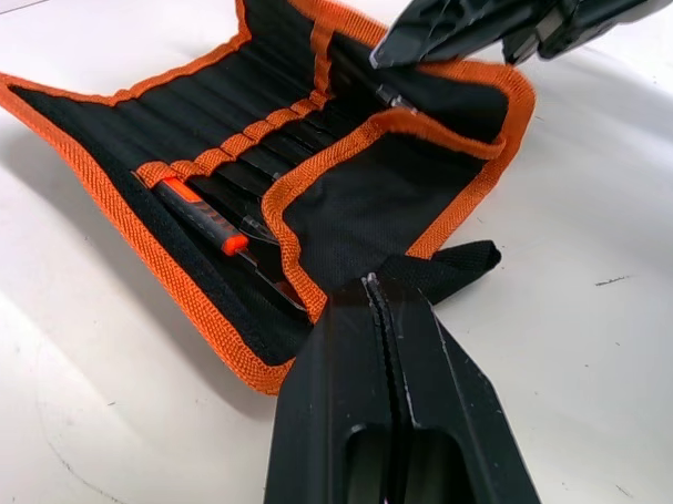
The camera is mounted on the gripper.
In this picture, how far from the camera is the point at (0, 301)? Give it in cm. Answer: 13.4
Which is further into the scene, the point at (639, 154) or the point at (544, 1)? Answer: point at (639, 154)
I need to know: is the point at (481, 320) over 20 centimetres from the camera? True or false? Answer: False
